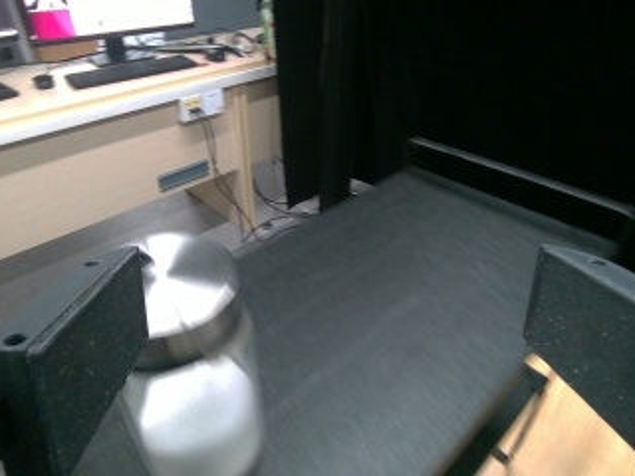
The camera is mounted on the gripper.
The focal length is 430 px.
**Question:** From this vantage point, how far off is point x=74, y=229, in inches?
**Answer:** I'd estimate 58.9 inches.

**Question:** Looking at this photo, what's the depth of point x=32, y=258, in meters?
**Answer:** That's 1.882 meters.

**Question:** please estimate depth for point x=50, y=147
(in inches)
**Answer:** Approximately 51.8 inches.

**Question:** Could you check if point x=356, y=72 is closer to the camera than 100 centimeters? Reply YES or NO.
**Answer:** NO

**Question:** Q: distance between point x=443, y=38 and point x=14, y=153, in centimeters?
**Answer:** Approximately 133.4 centimeters.

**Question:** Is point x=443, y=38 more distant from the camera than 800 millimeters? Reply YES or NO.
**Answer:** YES

